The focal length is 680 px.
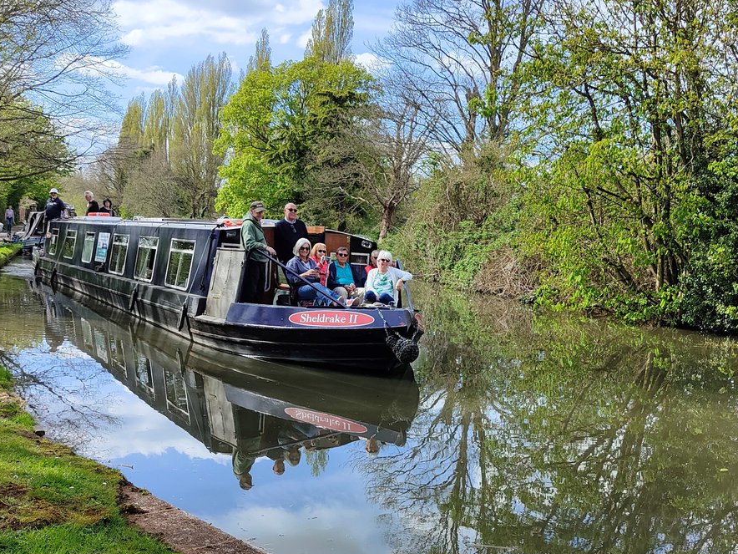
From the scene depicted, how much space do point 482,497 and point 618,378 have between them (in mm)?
4965

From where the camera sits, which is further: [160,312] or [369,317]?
[160,312]

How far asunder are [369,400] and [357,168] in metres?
22.0

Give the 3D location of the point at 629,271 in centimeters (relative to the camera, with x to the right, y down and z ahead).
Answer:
(569, -12, 1491)

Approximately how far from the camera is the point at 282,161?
110 ft

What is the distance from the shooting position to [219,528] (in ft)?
14.4

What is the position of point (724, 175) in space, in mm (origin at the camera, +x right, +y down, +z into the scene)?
(6478, -1839, 12498)

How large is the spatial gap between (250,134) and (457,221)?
15.9 m

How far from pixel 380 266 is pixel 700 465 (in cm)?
464

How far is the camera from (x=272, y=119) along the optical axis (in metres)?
34.3

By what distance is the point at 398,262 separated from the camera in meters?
11.1

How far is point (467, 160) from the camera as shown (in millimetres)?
23240

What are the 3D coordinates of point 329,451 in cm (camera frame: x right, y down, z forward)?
(-36, 158, 606)

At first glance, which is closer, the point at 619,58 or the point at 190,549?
the point at 190,549

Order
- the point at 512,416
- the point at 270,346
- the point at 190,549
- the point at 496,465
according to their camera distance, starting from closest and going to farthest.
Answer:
the point at 190,549, the point at 496,465, the point at 512,416, the point at 270,346

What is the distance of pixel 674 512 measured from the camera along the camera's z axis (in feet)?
16.6

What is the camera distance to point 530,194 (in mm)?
14395

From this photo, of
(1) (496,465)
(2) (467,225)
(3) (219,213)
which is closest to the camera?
(1) (496,465)

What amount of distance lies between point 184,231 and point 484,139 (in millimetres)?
14842

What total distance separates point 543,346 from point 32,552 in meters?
9.91

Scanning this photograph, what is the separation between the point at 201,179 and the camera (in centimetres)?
4581

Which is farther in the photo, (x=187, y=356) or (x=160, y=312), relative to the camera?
(x=160, y=312)

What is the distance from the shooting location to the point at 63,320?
40.4 feet
